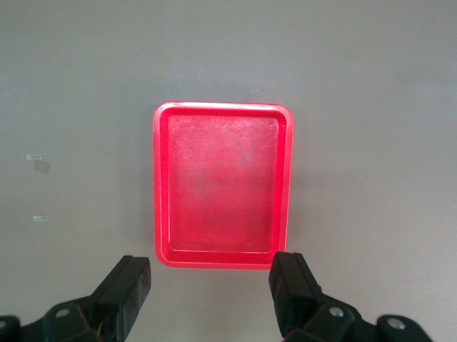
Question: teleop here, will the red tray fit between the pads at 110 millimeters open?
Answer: no

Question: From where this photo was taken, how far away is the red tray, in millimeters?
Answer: about 556 millimeters

